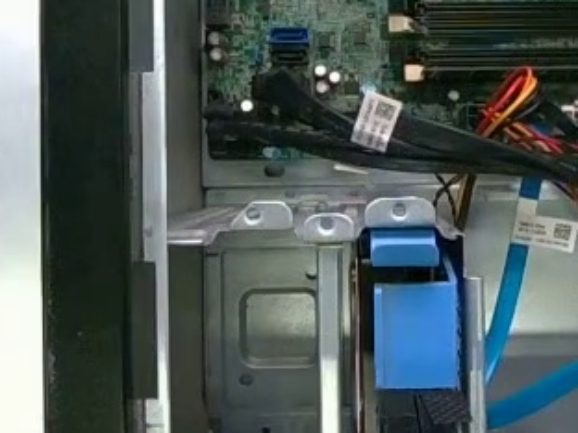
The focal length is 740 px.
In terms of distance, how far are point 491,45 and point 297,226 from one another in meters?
0.17

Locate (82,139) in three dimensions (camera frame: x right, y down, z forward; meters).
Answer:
(-0.046, -0.018, 0.171)

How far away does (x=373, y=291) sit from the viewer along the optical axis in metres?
0.19

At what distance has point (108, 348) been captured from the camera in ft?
0.57

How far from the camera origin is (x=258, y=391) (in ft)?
1.14

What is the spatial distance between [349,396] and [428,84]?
16.5cm

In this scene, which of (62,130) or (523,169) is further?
(523,169)

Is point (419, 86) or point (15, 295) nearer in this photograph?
point (419, 86)

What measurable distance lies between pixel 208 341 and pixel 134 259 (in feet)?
0.58

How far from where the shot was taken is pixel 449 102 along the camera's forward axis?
31.4 cm

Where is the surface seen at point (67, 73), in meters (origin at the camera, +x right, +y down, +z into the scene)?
(-0.050, -0.033, 0.170)

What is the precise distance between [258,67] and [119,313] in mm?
174

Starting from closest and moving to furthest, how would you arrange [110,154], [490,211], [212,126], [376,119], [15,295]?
[110,154] < [376,119] < [212,126] < [490,211] < [15,295]

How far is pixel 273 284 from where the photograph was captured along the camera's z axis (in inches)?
13.56

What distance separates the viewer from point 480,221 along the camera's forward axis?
333 millimetres

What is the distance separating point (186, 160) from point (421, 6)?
0.12 metres

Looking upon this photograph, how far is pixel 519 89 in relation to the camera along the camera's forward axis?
25.3 cm

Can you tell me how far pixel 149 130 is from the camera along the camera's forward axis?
0.578 feet

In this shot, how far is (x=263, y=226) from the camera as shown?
0.605 ft

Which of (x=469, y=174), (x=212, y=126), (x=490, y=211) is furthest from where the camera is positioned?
(x=490, y=211)

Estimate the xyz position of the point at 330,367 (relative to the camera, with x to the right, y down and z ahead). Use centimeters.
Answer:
(1.1, 3.8, 19.1)

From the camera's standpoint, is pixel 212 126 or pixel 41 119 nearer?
pixel 41 119

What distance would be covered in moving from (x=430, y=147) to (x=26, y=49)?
0.21 meters
